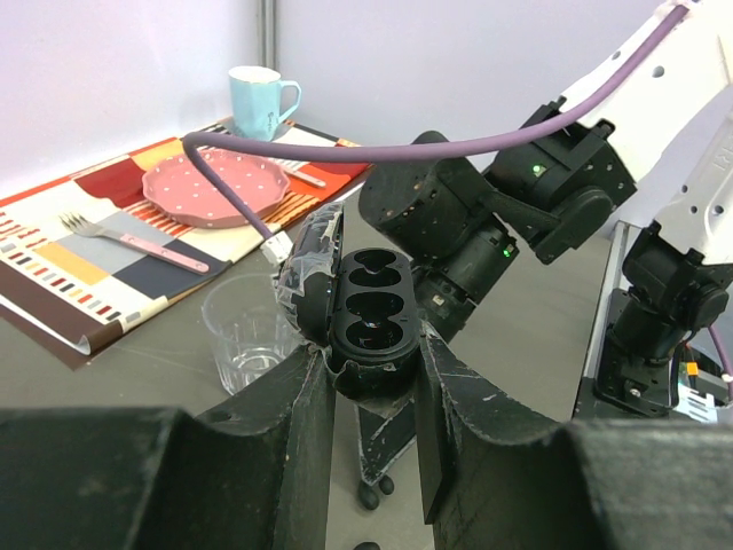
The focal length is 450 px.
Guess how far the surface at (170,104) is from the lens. Roughly 30.0 in from the viewpoint.
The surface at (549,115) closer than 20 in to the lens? Yes
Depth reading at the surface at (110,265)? 19.6 in, roughly.
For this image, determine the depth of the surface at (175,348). Maybe 16.7 in.
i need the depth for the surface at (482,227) Estimated at 11.7 in.
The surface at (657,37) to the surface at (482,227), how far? approx 5.7 in
